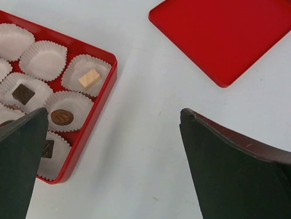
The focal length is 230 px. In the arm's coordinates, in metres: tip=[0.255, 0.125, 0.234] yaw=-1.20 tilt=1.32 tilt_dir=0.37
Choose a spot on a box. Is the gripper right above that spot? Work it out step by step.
Box: at (99, 99)
Spot straight below the gripper: (116, 157)
Error right in the picture ≈ -0.023 m
Error up in the picture ≈ 0.071 m
Picture right, in the arm's axes = (cos(yaw), sin(yaw)) = (cos(-1.20), sin(-1.20)) = (0.362, -0.932)
Picture up, in the arm's axes = (-sin(yaw), cos(yaw)) = (0.932, 0.362)
Move = error right × picture right + error up × picture up = -0.023 × (0.362, -0.932) + 0.071 × (0.932, 0.362) = (0.058, 0.047) m
Goal = tip + move = (0.255, 0.125) + (0.058, 0.047) = (0.313, 0.172) m
Distance to move = √(0.058² + 0.047²) = 0.075 m
Lined up (within 0.02 m)? 0.075 ≥ 0.02, so no
